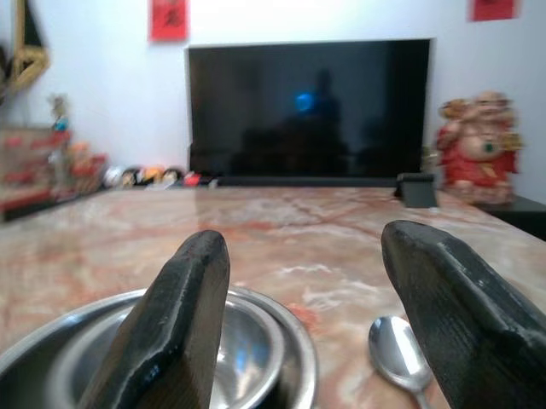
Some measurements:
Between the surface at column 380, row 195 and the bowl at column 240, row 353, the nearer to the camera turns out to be the bowl at column 240, row 353.
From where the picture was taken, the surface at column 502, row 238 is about 50.1 cm away.
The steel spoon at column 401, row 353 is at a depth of 22.8 cm.
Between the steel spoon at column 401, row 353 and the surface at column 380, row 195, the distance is 60.0 cm.
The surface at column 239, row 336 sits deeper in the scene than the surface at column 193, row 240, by 13.5 cm.
